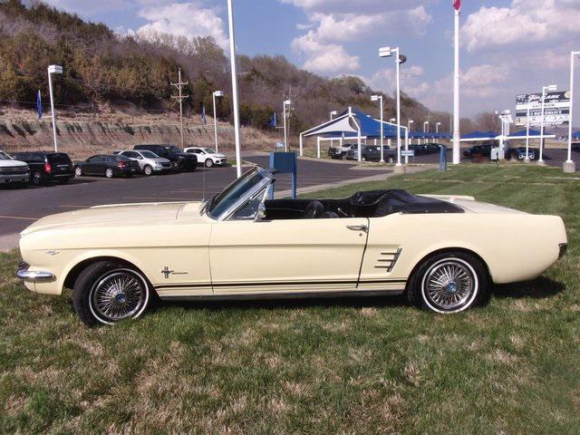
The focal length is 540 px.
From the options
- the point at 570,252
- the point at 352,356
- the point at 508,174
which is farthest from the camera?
the point at 508,174

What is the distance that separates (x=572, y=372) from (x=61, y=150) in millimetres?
52455

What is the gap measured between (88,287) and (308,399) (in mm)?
2215

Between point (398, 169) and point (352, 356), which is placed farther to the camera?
point (398, 169)

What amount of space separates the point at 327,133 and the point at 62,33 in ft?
162

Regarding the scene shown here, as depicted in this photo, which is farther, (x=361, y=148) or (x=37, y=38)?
(x=37, y=38)

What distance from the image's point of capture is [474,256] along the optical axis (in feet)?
15.3

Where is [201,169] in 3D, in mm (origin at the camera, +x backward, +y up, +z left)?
(-37719, 3392, 6182)

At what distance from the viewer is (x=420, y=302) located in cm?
469

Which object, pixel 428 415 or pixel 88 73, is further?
pixel 88 73

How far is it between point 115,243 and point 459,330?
9.41 ft

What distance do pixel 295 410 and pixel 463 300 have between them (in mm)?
2217

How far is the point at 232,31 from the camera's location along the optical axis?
1339 cm

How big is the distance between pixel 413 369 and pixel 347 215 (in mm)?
2148

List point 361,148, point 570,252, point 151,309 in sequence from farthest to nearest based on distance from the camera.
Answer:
point 361,148 → point 570,252 → point 151,309

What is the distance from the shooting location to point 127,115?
230ft

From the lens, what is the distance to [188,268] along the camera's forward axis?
14.7 ft

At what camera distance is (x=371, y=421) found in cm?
298

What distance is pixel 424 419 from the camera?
3.00 meters

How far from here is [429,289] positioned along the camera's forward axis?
4668mm

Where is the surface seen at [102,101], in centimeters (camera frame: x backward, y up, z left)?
(-6938, 1498, 2408)

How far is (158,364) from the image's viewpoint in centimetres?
375

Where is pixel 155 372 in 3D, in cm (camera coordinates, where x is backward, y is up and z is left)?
(-365, -105, 91)
